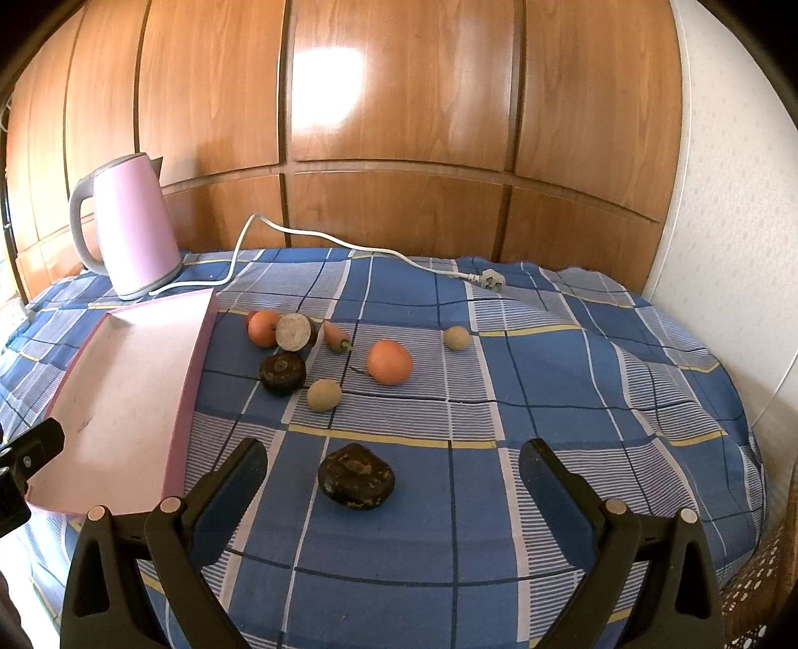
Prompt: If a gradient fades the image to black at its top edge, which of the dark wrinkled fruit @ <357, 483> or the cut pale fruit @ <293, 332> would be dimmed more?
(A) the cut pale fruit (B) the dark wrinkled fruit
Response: (A) the cut pale fruit

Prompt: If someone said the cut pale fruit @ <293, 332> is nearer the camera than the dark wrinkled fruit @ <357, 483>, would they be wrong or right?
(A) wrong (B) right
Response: (A) wrong

